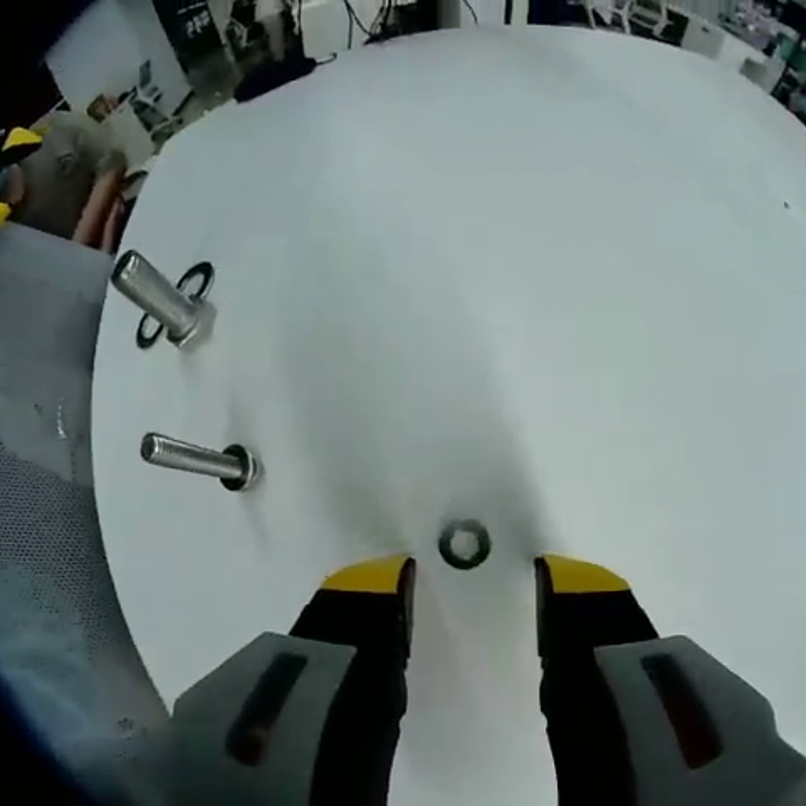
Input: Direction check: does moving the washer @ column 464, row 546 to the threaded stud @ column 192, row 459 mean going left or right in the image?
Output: left
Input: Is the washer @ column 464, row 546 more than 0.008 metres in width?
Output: Yes.
